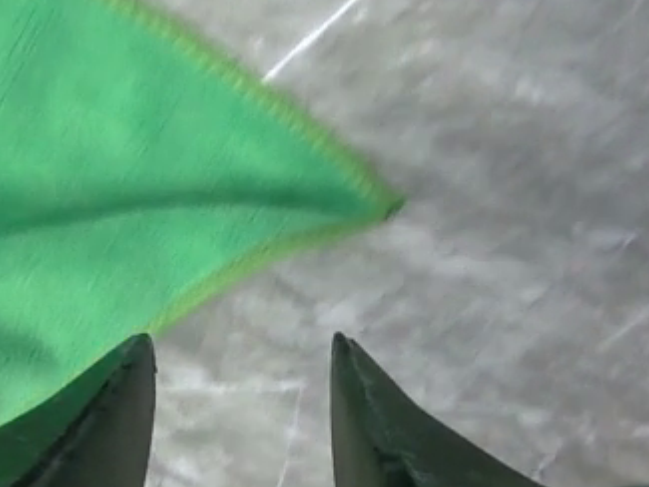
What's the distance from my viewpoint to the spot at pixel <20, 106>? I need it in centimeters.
20.6
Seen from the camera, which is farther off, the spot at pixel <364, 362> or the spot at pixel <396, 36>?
spot at pixel <396, 36>
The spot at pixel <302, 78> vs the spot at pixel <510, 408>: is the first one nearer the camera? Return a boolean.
true
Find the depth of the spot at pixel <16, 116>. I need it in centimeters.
20.8
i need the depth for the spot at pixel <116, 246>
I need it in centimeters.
22.7
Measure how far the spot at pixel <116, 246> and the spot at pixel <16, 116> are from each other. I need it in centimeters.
4.6
